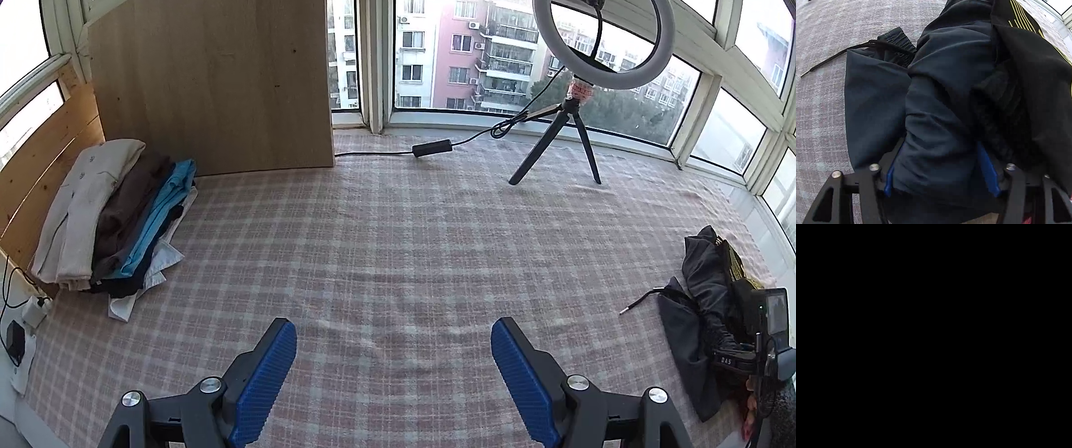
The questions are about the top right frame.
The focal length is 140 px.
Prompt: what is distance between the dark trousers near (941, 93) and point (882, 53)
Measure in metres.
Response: They're about 0.108 metres apart.

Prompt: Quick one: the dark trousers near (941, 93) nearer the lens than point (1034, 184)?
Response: No.

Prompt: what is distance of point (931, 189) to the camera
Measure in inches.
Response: It's about 3.1 inches away.

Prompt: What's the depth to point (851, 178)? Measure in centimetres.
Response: Roughly 6.7 centimetres from the viewpoint.

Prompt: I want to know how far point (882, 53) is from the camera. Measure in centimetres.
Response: About 15.3 centimetres.

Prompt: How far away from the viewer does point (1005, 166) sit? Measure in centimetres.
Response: That's 7.4 centimetres.

